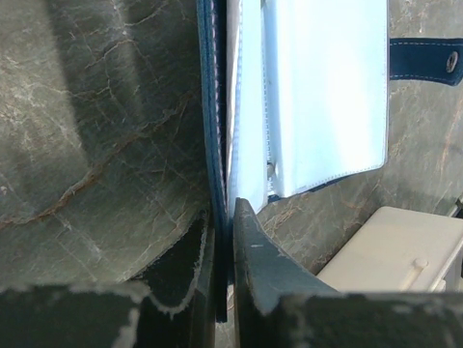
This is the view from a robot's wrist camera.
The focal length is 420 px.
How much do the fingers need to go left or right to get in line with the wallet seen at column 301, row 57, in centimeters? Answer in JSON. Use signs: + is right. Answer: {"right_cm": 2.8}
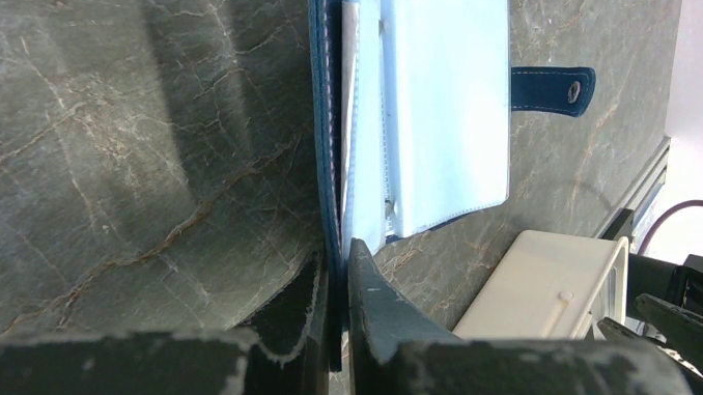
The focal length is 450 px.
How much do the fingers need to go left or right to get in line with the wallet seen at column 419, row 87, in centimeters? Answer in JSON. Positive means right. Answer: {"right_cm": 2.8}
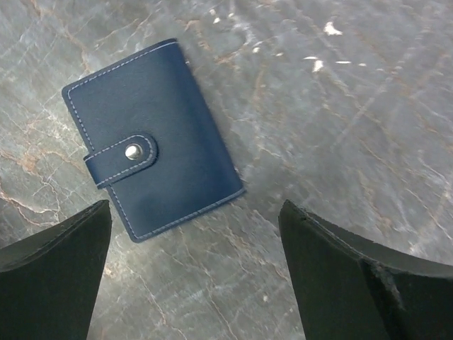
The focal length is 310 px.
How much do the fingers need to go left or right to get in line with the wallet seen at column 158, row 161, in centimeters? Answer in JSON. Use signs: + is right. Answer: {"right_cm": -2.2}
